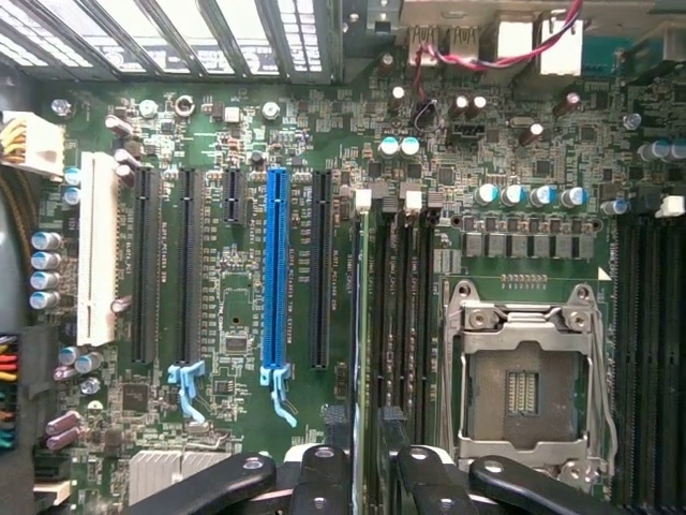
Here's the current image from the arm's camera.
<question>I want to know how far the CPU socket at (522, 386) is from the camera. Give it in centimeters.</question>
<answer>about 19.9 cm</answer>
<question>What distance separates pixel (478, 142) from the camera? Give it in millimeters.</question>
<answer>about 202 mm</answer>
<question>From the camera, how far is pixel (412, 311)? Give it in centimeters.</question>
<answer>about 19.9 cm</answer>
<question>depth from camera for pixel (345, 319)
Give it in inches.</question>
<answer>about 7.9 in</answer>
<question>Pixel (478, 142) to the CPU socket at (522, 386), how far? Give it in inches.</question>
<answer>about 4.7 in</answer>
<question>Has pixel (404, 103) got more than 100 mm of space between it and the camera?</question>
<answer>yes</answer>
